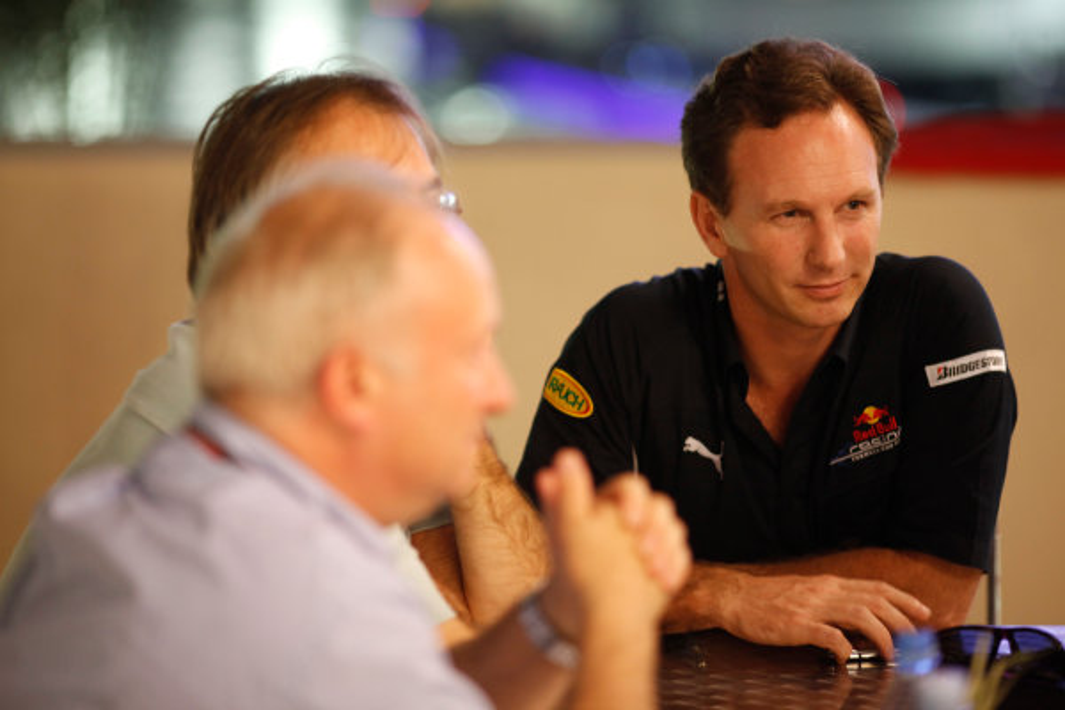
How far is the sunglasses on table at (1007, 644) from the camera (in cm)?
368.1
